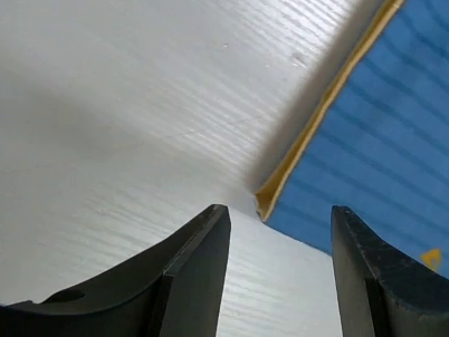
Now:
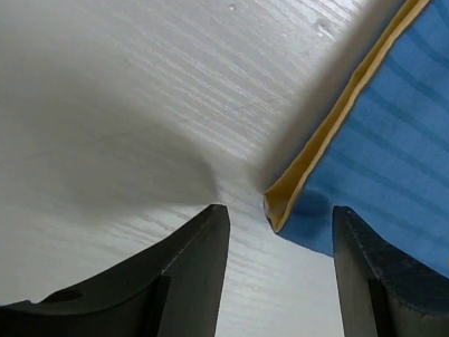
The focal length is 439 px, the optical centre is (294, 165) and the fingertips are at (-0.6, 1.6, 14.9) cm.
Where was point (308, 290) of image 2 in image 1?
[297, 281]
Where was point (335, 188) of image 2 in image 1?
[312, 186]
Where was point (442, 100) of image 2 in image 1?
[398, 115]
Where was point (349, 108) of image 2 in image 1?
[319, 121]
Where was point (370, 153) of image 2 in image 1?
[340, 158]
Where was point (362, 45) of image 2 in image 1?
[329, 71]
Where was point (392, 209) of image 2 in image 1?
[363, 207]
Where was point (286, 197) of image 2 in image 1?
[271, 194]
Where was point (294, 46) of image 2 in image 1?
[275, 74]
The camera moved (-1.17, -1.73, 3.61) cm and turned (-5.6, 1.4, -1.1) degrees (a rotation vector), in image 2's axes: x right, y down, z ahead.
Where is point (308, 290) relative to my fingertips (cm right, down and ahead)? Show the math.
In image 1: (297, 281)
Lens distortion: small
Corrected for the turn = (297, 281) rotated by (5.6, -1.4, 1.1) degrees = (285, 236)
Disparity in y = 236 - 290 = -54 px
Pixels from centre = 236 - 165 = 71 px
Depth = (focal length * move down - pixels from centre * move ahead) / disparity = (439 * (-1.73) - 71 * 3.61) / (-54) = (-759.47 - 256.31) / (-54) = -1015.78 / (-54) = 18.8 cm
Right of the camera = (x - centre x) * depth / focal length = (308 - 294) * 18.8 / 439 = 0.6 cm
Down from the camera = (y - centre y) * depth / focal length = (290 - 165) * 18.8 / 439 = 5.4 cm
From the fingertips = (right, down, depth) - fingertips = (0.6, 5.4, 18.8) - (-0.6, 1.6, 14.9) = (1.2, 3.8, 3.9) cm
Between the fingers? no
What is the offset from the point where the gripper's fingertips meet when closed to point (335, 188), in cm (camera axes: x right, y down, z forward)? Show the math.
In image 1: (312, 186)
Lens distortion: small
Corrected for the turn = (312, 186) rotated by (5.6, -1.4, 1.1) degrees = (301, 143)
Disparity in y = 143 - 188 = -45 px
Pixels from centre = 143 - 165 = -22 px
Depth = (focal length * move down - pixels from centre * move ahead) / disparity = (439 * (-1.73) - (-22) * 3.61) / (-45) = (-759.47 - (-79.42)) / (-45) = -680.05 / (-45) = 15.1 cm
Right of the camera = (x - centre x) * depth / focal length = (335 - 294) * 15.1 / 439 = 1.4 cm
Down from the camera = (y - centre y) * depth / focal length = (188 - 165) * 15.1 / 439 = 0.8 cm
From the fingertips = (right, down, depth) - fingertips = (1.4, 0.8, 15.1) - (-0.6, 1.6, 14.9) = (2.0, -0.8, 0.2) cm
Between the fingers? maybe
